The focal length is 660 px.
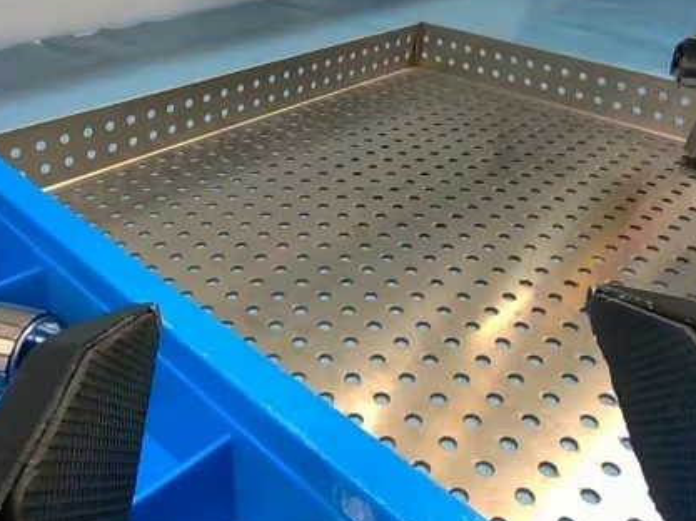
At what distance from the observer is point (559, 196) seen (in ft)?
1.343

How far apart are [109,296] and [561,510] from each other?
16.2 centimetres

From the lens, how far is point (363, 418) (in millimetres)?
252

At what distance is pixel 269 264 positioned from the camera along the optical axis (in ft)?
1.090

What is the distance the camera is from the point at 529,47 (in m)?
0.546

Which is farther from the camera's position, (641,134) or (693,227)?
(641,134)

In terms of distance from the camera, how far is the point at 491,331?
296mm

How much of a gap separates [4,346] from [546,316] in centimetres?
22.5

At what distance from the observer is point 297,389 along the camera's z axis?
0.166 meters

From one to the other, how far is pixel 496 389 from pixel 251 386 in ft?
0.432

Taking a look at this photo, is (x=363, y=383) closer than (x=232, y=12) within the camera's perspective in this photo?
Yes

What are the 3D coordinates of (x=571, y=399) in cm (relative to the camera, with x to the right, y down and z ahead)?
(8.7, 5.4, 26.3)

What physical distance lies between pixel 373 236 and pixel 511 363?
0.360 feet

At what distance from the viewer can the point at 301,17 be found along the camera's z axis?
2.368 feet

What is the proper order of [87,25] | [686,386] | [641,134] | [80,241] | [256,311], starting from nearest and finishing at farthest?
1. [686,386]
2. [80,241]
3. [256,311]
4. [641,134]
5. [87,25]

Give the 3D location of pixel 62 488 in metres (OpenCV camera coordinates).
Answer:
(-0.030, 0.024, 0.068)

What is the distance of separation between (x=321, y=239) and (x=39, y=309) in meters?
0.163

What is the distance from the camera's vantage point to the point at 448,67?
1.969 ft

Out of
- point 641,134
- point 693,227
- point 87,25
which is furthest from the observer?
point 87,25

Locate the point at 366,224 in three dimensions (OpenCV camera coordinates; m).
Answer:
(0.010, -0.020, 0.369)

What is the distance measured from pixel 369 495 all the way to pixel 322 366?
132 mm

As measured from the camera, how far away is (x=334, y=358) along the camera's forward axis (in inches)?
10.91

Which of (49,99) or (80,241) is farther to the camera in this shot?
(49,99)
